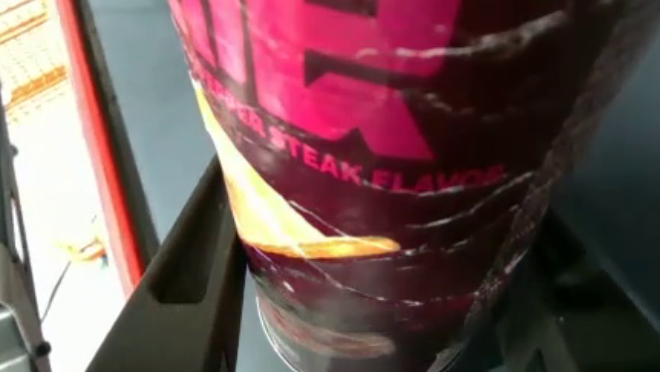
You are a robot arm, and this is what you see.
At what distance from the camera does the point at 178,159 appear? The distance from the camera to the point at 178,159 is 20.2 centimetres.
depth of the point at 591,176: The camera is separated from the point at 591,176 by 18.1 centimetres.
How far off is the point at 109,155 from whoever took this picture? The image puts the point at 109,155 at a depth of 20.6 centimetres.
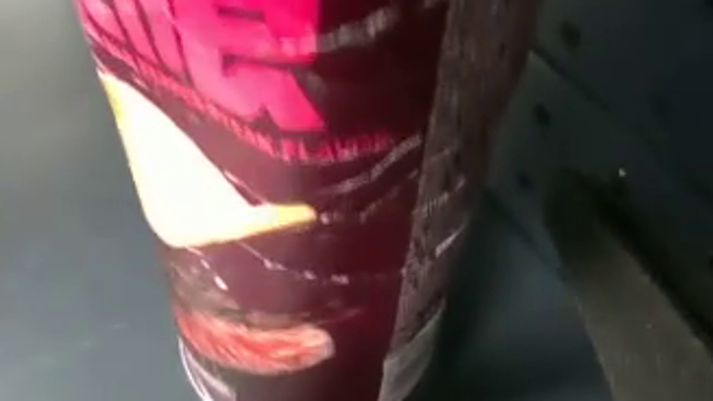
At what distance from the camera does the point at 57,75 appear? The distance from the camera to the point at 57,75 is 24.9 centimetres.
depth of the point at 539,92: The camera is separated from the point at 539,92 by 17.7 centimetres.
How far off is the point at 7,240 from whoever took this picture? The image puts the point at 7,240 at a depth of 20.7 centimetres.
